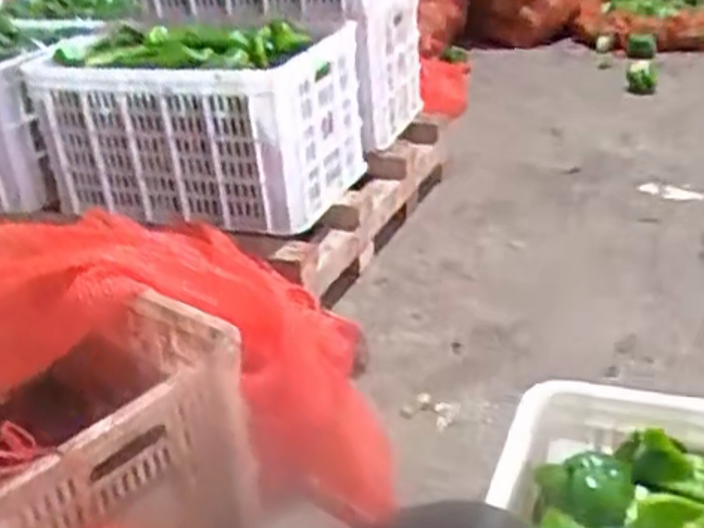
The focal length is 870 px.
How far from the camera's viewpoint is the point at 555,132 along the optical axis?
2.32 metres

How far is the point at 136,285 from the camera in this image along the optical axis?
105.6 cm

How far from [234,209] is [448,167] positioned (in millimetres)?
720

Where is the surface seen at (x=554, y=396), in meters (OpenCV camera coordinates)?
(0.190, 0.124, 0.817)

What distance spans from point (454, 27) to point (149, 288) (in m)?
1.53

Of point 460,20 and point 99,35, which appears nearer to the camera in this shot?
point 99,35

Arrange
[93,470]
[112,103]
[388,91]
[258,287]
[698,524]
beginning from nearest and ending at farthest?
[698,524] < [93,470] < [258,287] < [112,103] < [388,91]

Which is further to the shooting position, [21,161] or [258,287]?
[21,161]

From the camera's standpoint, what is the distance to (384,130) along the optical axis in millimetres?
1603

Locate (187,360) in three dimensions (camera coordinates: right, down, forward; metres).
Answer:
(-0.192, 0.112, 1.006)

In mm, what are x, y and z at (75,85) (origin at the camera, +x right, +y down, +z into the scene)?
(-453, -292, 1415)

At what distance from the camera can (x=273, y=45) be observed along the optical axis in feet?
4.43

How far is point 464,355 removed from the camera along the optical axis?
1.29 metres

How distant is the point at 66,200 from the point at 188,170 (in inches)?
10.93

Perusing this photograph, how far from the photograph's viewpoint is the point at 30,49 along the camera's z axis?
1479mm

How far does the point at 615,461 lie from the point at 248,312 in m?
0.57

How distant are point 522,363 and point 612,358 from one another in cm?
20.4

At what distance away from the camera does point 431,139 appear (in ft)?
6.07

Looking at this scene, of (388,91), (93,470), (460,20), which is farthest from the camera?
(460,20)

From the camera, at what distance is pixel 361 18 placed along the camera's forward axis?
1412 millimetres

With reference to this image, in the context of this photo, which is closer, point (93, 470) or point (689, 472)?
point (689, 472)

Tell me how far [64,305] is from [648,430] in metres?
0.69

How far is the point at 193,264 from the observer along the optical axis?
1.15 metres
